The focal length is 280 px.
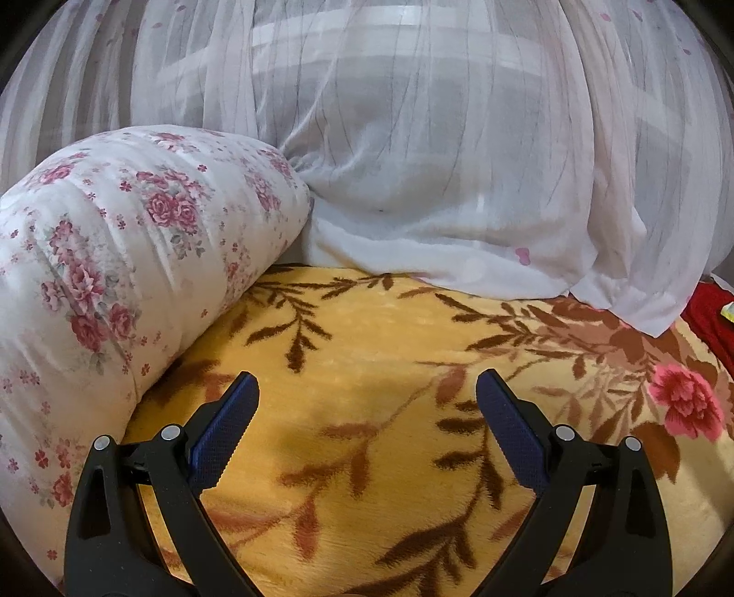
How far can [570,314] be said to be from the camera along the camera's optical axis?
381 millimetres

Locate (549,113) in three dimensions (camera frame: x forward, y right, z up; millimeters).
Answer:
(307, 288, 295)

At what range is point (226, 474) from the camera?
0.161 meters

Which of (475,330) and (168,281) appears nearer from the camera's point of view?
(168,281)

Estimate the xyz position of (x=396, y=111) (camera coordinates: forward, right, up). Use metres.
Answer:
(0.386, 0.045, 0.304)

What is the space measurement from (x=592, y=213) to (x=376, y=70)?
432 mm

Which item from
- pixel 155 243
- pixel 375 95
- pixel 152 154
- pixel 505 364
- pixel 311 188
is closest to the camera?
pixel 155 243

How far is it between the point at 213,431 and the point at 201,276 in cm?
19.7

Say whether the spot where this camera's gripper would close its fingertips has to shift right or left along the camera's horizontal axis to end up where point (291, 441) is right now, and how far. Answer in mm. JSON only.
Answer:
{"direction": "left", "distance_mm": 60}

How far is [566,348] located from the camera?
1.024ft

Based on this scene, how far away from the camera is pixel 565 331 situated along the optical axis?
1.135ft

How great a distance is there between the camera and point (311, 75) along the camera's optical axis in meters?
0.368

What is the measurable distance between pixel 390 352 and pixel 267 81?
0.515 metres

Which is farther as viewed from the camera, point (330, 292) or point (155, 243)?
point (330, 292)

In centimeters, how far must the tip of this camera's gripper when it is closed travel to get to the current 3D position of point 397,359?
17.4

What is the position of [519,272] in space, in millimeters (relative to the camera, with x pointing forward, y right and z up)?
(438, 260, 45)

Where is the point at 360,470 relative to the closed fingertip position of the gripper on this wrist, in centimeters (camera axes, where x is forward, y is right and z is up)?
(4.6, -0.6, -9.0)

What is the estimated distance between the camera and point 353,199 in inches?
19.03

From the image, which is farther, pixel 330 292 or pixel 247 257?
pixel 330 292

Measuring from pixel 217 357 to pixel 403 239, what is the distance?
353 millimetres

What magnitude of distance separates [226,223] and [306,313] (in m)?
0.167

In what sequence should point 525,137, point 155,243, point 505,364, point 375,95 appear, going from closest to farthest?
point 155,243 → point 505,364 → point 525,137 → point 375,95

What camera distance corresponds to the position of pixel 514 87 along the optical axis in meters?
0.309

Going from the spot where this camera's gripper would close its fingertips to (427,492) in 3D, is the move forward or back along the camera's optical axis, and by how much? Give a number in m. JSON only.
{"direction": "forward", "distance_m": 0.030}

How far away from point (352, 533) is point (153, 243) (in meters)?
0.249

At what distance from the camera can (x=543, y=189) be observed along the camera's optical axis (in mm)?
366

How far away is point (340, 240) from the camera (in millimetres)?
514
